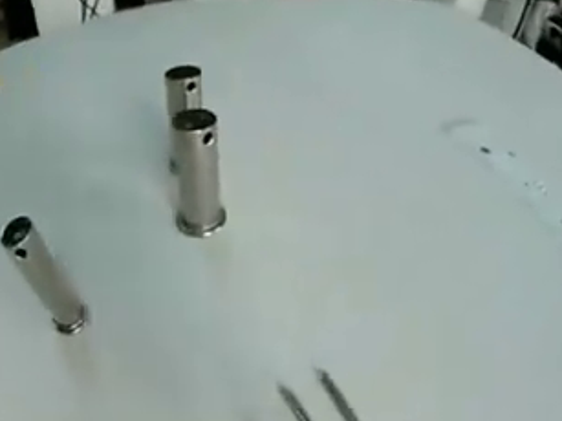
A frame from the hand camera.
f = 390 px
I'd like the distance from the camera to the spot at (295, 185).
8.8in from the camera.
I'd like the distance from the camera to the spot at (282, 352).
6.0in from the camera.
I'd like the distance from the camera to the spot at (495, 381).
5.9in from the camera.
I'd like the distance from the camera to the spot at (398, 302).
6.9in from the camera.
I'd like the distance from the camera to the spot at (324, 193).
8.8in from the camera.
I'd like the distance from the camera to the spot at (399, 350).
6.2in from the camera.
